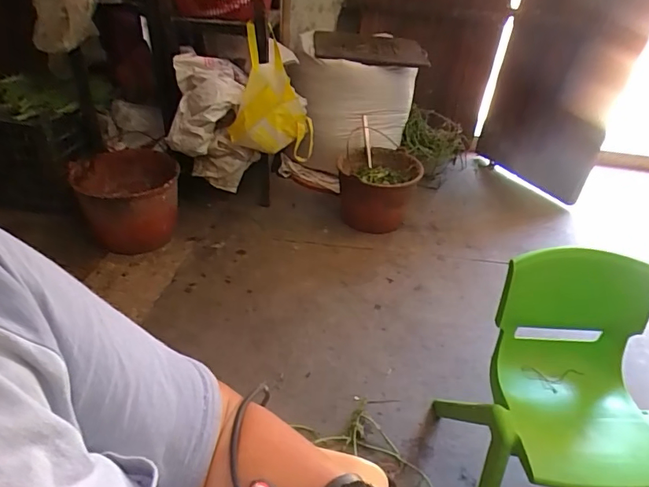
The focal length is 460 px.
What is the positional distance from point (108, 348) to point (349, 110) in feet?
5.921

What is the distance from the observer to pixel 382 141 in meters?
2.022

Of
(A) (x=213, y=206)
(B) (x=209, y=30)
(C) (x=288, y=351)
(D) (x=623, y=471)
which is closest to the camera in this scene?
(D) (x=623, y=471)

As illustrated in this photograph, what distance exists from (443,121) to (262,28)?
3.062ft

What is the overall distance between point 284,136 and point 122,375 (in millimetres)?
1471

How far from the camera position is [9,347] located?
20.6 centimetres

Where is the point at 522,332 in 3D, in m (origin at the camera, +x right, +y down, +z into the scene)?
(0.410, 0.185, 0.961)

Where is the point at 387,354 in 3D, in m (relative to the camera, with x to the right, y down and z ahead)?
(0.178, 0.312, 1.299)

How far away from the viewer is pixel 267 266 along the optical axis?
1.567 m

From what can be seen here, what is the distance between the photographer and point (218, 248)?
168.9cm

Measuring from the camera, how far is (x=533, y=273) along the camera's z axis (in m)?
0.899

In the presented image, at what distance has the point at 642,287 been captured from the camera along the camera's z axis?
2.889ft

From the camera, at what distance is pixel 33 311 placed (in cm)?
22.2

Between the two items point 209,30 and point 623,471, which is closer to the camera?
point 623,471

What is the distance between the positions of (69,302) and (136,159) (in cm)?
172.8

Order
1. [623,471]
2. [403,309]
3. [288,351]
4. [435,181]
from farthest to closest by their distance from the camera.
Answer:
1. [435,181]
2. [403,309]
3. [288,351]
4. [623,471]

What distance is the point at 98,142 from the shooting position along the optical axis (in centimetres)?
184.2

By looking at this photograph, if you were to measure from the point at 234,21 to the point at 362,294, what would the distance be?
1.021 metres

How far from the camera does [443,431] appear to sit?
111.6 centimetres

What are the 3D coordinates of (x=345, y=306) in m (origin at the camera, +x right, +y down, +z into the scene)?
(0.067, 0.201, 1.472)

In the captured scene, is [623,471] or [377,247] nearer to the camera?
[623,471]

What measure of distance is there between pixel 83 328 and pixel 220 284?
1311mm
